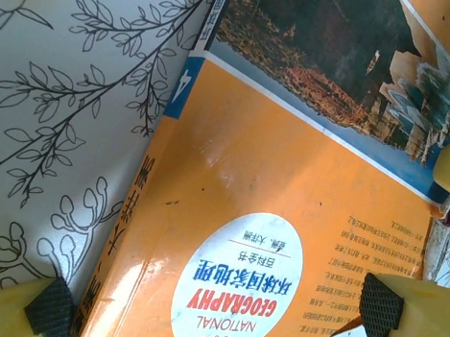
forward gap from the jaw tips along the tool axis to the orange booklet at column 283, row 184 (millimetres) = 28
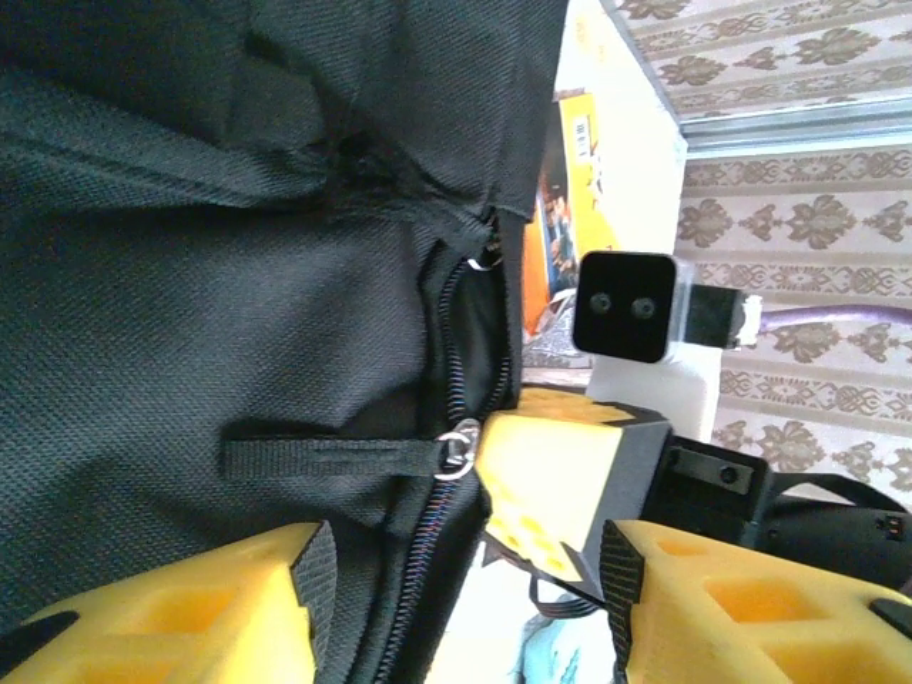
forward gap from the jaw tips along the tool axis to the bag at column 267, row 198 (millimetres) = 51
